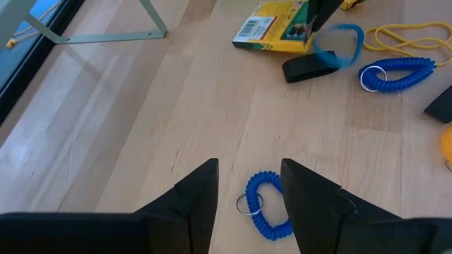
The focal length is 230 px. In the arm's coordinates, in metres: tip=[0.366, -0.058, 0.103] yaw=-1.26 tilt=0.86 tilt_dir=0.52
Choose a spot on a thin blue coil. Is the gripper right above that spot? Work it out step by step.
Thin blue coil: pixel (278, 232)
Going straight down, the gripper lands at: (268, 206)
Offset right in the image ≈ 0.008 m
Offset up in the image ≈ -0.022 m
Image right, in the arm's axes = (cos(yaw), sin(yaw)) = (cos(-1.26), sin(-1.26)) = (0.306, -0.952)
Image up, in the arm's axes = (-sin(yaw), cos(yaw)) = (0.952, 0.306)
Move = offset right × image right + offset up × image up = 0.008 × (0.306, -0.952) + (-0.022) × (0.952, 0.306) = (-0.018, -0.014) m
Goal = tip + move = (0.366, -0.058) + (-0.018, -0.014) = (0.348, -0.072) m
Length of the move = √((-0.018)² + (-0.014)²) = 0.023 m
Lined up (within 0.02 m)? 0.023 ≥ 0.02, so no
